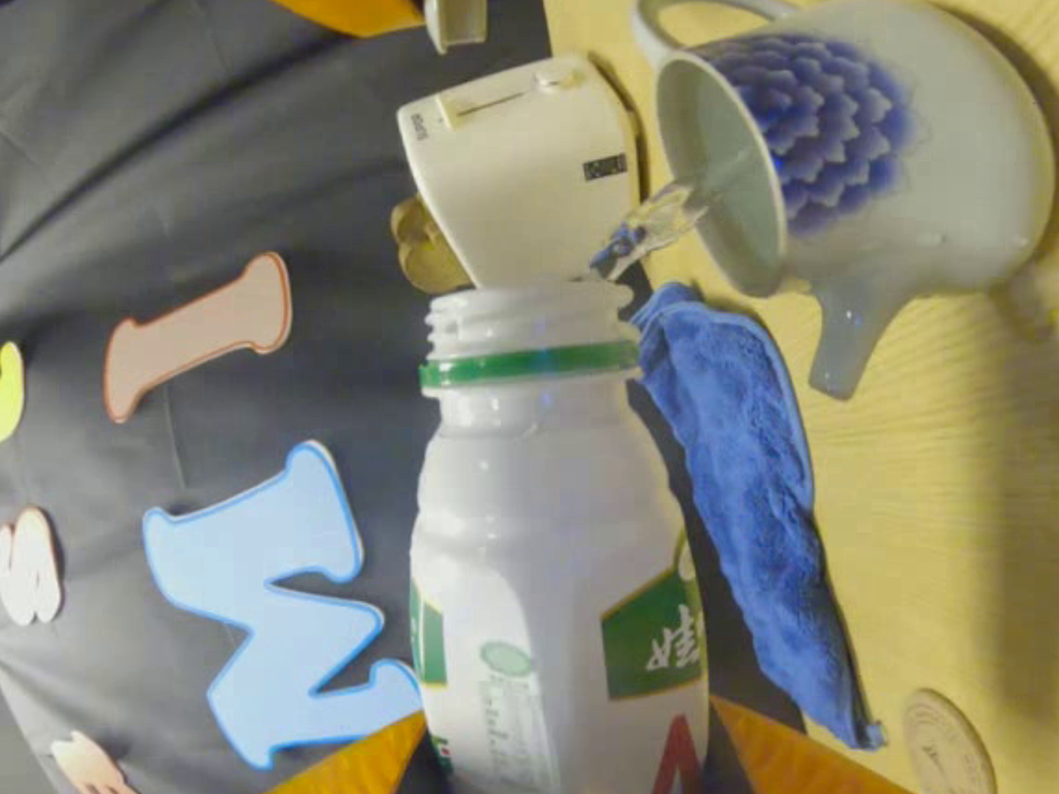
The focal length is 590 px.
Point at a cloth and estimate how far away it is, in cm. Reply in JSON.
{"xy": [753, 440], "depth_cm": 35.2}
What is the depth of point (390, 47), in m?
0.431
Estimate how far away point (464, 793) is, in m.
0.104
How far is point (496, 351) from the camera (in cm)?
9.1
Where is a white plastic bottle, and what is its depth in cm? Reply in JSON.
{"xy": [555, 594], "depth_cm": 8.9}
